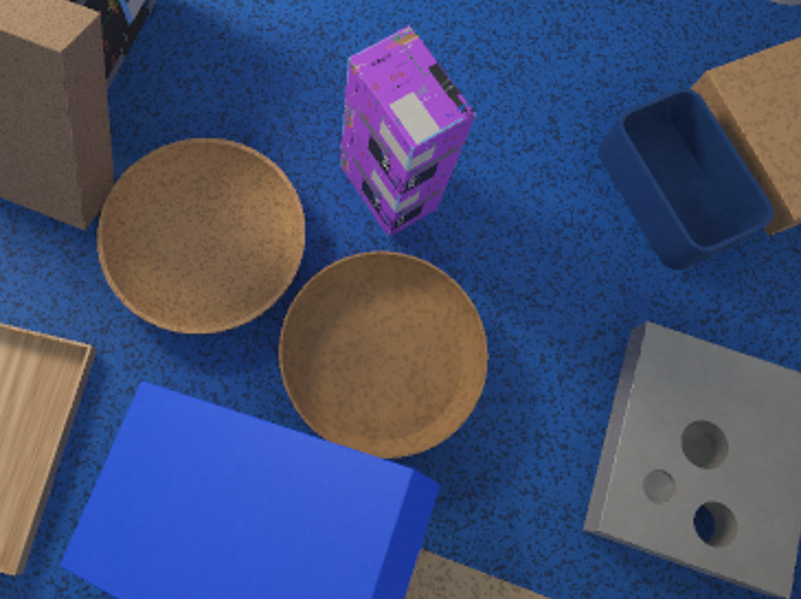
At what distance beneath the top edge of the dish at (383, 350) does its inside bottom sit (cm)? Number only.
2.1
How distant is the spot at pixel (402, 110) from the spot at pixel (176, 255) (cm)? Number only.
19.7
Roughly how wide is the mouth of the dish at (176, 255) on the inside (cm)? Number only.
12.9
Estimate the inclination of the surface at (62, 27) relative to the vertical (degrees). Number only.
68
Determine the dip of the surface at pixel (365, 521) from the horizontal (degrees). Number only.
30
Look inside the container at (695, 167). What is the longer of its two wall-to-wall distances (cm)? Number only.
10.2
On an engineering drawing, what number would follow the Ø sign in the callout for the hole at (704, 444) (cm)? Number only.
2.9
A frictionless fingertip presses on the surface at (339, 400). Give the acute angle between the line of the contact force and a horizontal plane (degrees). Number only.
90
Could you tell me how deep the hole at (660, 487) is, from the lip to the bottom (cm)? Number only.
0.5
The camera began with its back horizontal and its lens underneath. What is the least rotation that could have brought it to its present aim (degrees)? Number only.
16
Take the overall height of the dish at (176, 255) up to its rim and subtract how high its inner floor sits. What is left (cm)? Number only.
1.8
